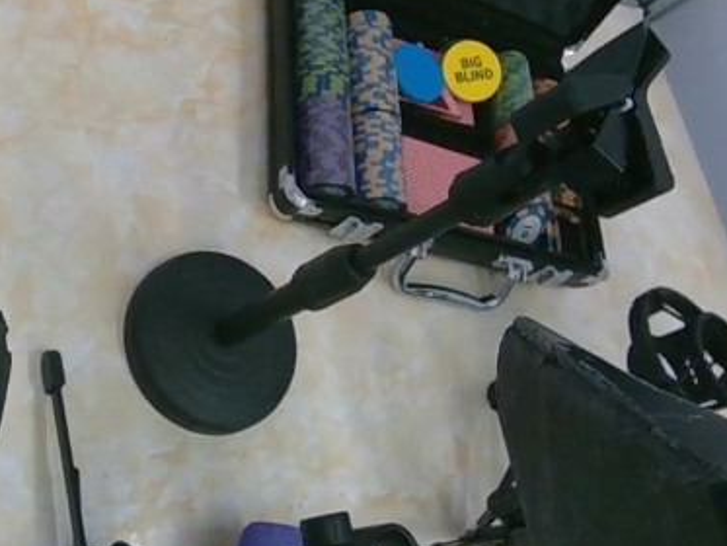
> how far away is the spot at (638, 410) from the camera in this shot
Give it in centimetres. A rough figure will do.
10 cm
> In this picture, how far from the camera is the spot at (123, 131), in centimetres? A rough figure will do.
51 cm
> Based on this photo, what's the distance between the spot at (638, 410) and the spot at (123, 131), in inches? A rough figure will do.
18 in
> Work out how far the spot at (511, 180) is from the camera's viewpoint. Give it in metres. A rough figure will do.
0.31 m
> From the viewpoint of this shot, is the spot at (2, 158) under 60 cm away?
yes
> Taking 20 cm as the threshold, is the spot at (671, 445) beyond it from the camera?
no
